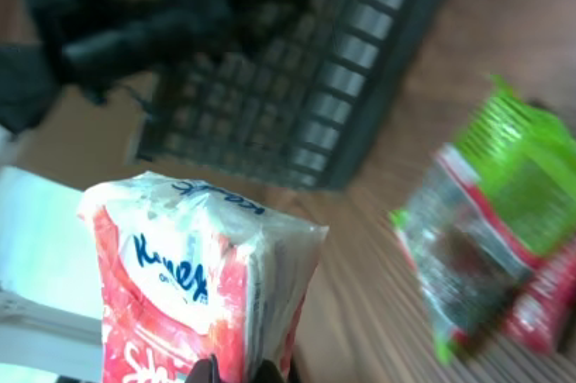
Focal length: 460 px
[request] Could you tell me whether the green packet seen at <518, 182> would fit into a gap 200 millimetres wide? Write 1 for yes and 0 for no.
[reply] 1
